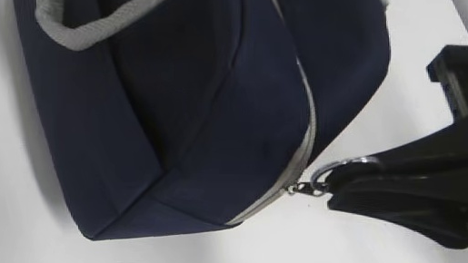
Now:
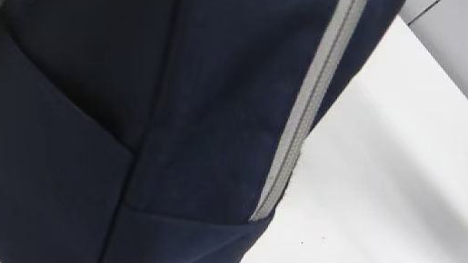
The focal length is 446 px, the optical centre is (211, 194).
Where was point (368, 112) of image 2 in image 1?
[409, 111]
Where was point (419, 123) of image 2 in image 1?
hidden
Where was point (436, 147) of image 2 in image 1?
hidden
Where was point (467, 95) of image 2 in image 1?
out of view
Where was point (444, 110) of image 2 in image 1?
out of view
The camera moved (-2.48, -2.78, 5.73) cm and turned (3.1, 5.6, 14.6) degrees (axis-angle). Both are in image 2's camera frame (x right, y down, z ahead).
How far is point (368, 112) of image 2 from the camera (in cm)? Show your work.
Match in image 1: (409, 111)
Lens distortion: small
With the camera's turn undone = (409, 111) rotated by (-3.1, -5.6, -14.6) degrees = (335, 98)
Disparity in x = 335 - 368 = -33 px
Pixels from centre = 335 - 211 = 124 px
Depth = (focal length × move right - pixels from centre × move ahead) / disparity = (446 × (-2.48) - 124 × 5.73) / (-33) = (-1106.08 - 710.52) / (-33) = -1816.6 / (-33) = 55.0 cm
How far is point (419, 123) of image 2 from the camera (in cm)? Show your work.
Match in image 1: hidden, so can't triangulate
Depth ≈ 58.6 cm
